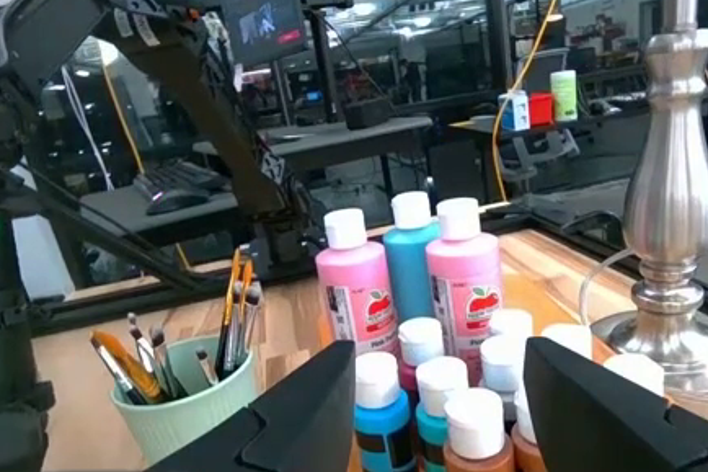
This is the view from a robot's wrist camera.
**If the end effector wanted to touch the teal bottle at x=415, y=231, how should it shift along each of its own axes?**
You'd move 0.001 m to the right, 0.055 m down and 0.276 m forward.

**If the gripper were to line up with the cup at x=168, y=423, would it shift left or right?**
Left, I think.

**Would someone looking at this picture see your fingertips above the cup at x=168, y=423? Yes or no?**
Yes.

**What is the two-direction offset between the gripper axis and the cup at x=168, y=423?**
The in-plane displacement from the gripper axis to the cup at x=168, y=423 amounts to 0.139 m to the left and 0.129 m down.

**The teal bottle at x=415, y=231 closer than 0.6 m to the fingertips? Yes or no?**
yes

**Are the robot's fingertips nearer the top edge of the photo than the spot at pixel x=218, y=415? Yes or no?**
Yes.

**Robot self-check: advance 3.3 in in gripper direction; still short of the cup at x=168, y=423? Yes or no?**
yes

